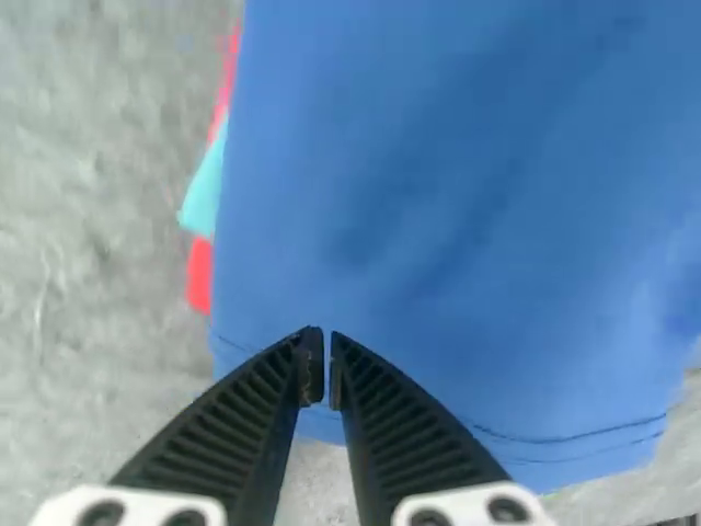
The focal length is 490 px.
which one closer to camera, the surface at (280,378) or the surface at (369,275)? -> the surface at (280,378)
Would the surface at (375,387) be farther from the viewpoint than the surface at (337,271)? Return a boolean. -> false
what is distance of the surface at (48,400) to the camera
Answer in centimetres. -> about 24.9 cm
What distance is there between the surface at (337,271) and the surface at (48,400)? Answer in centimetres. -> about 17.3 cm
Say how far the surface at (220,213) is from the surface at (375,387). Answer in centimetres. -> about 10.1 cm
